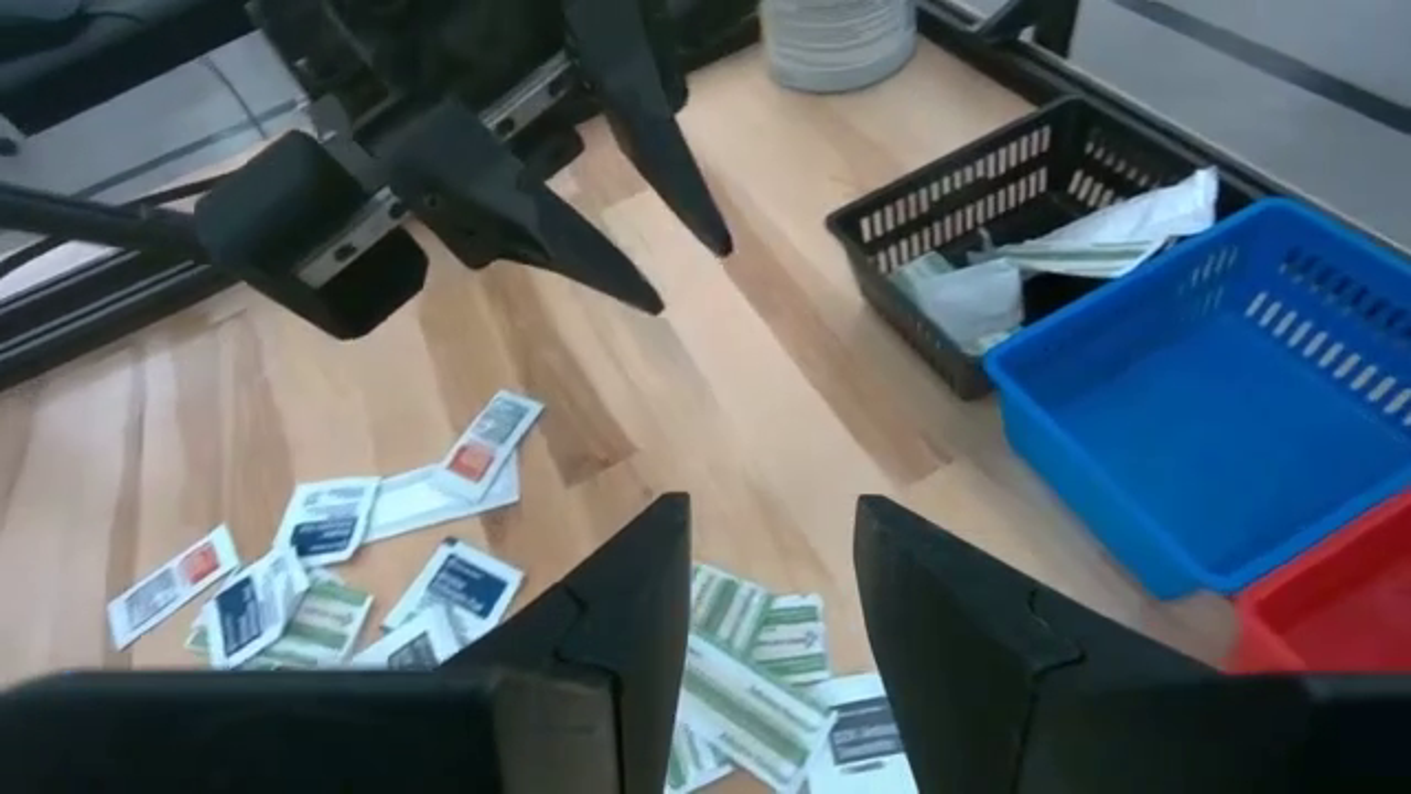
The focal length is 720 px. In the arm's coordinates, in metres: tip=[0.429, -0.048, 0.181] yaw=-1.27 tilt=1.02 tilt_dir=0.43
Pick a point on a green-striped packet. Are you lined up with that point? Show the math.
Green-striped packet: pixel (752, 715)
Going straight down, the gripper lands at: (842, 760)
Error right in the picture ~ -0.032 m
Error up in the picture ~ 0.016 m
Picture right, in the arm's axes = (cos(yaw), sin(yaw)) = (cos(-1.27), sin(-1.27)) = (0.296, -0.955)
Picture up, in the arm's axes = (-sin(yaw), cos(yaw)) = (0.955, 0.296)
Move = error right * picture right + error up * picture up = -0.032 * (0.296, -0.955) + 0.016 * (0.955, 0.296) = (0.006, 0.035) m
Target = tip + move = (0.429, -0.048) + (0.006, 0.035) = (0.435, -0.013) m
Distance to move = sqrt(0.006**2 + 0.035**2) = 0.036 m
Lined up (within 0.02 m)? 0.036 >= 0.02, so no
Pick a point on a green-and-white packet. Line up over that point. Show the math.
Green-and-white packet: pixel (728, 596)
Going straight down, the gripper lands at: (842, 760)
Error right in the picture ~ -0.041 m
Error up in the picture ~ 0.064 m
Picture right, in the arm's axes = (cos(yaw), sin(yaw)) = (cos(-1.27), sin(-1.27)) = (0.296, -0.955)
Picture up, in the arm's axes = (-sin(yaw), cos(yaw)) = (0.955, 0.296)
Move = error right * picture right + error up * picture up = -0.041 * (0.296, -0.955) + 0.064 * (0.955, 0.296) = (0.049, 0.058) m
Target = tip + move = (0.429, -0.048) + (0.049, 0.058) = (0.478, 0.010) m
Distance to move = sqrt(0.049**2 + 0.058**2) = 0.076 m
Already lined up (within 0.02 m)? 0.076 >= 0.02, so no
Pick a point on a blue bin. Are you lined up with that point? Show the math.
Blue bin: pixel (1207, 389)
Going straight down, the gripper lands at: (842, 760)
Error right in the picture ~ 0.175 m
Error up in the picture ~ 0.142 m
Picture right, in the arm's axes = (cos(yaw), sin(yaw)) = (cos(-1.27), sin(-1.27)) = (0.296, -0.955)
Picture up, in the arm's axes = (-sin(yaw), cos(yaw)) = (0.955, 0.296)
Move = error right * picture right + error up * picture up = 0.175 * (0.296, -0.955) + 0.142 * (0.955, 0.296) = (0.187, -0.125) m
Target = tip + move = (0.429, -0.048) + (0.187, -0.125) = (0.616, -0.173) m
Distance to move = sqrt(0.187**2 + (-0.125)**2) = 0.225 m
Lined up (within 0.02 m)? 0.225 >= 0.02, so no
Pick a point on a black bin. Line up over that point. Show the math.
Black bin: pixel (1070, 162)
Going straight down, the gripper lands at: (842, 760)
Error right in the picture ~ 0.151 m
Error up in the picture ~ 0.277 m
Picture right, in the arm's axes = (cos(yaw), sin(yaw)) = (cos(-1.27), sin(-1.27)) = (0.296, -0.955)
Picture up, in the arm's axes = (-sin(yaw), cos(yaw)) = (0.955, 0.296)
Move = error right * picture right + error up * picture up = 0.151 * (0.296, -0.955) + 0.277 * (0.955, 0.296) = (0.309, -0.062) m
Target = tip + move = (0.429, -0.048) + (0.309, -0.062) = (0.738, -0.110) m
Distance to move = sqrt(0.309**2 + (-0.062)**2) = 0.315 m
Already lined up (within 0.02 m)? 0.315 >= 0.02, so no
